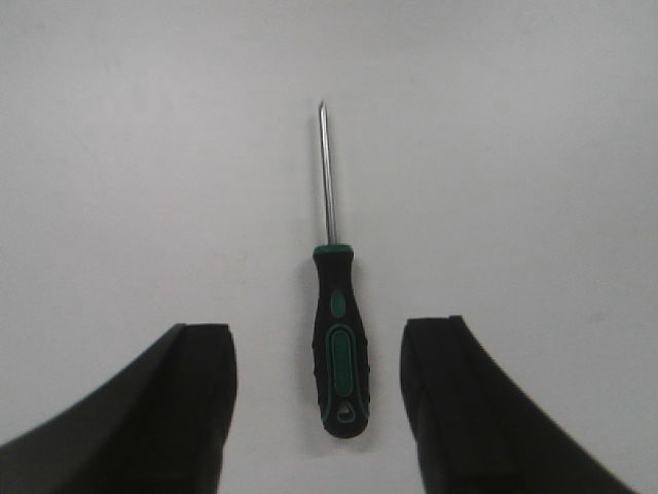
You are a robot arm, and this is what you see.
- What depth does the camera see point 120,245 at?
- 13.2 inches.
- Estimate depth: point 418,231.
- 13.4 inches.
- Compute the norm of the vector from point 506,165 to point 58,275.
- 12.1 inches.
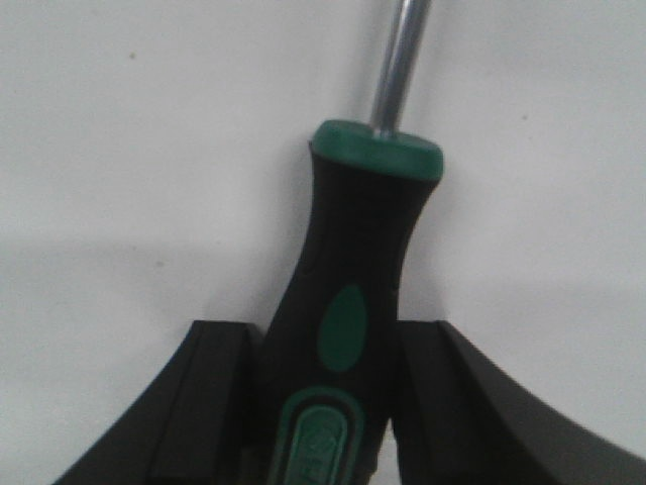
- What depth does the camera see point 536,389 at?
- 5.0 inches.
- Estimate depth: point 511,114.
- 4.2 inches.
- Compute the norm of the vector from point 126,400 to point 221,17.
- 3.6 inches.
